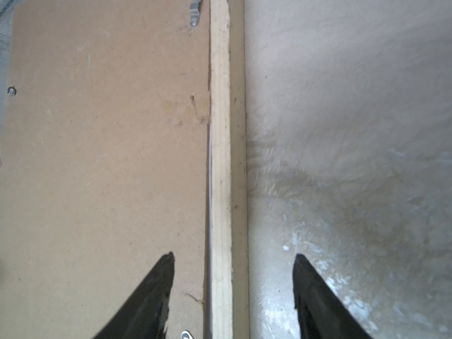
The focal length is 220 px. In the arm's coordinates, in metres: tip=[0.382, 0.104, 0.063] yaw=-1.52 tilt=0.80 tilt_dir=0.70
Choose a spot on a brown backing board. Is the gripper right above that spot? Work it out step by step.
Brown backing board: pixel (99, 189)
Spot straight below the gripper: (269, 243)
Offset right in the image ≈ -0.148 m
Offset up in the image ≈ 0.029 m
Image right, in the arm's axes = (cos(yaw), sin(yaw)) = (cos(-1.52), sin(-1.52)) = (0.051, -0.999)
Image up, in the arm's axes = (-sin(yaw), cos(yaw)) = (0.999, 0.051)
Move = offset right × image right + offset up × image up = -0.148 × (0.051, -0.999) + 0.029 × (0.999, 0.051) = (0.021, 0.149) m
Goal = tip + move = (0.382, 0.104) + (0.021, 0.149) = (0.403, 0.253) m
Length of the move = √(0.021² + 0.149²) = 0.150 m
Lined up (within 0.02 m)? 0.150 ≥ 0.02, so no
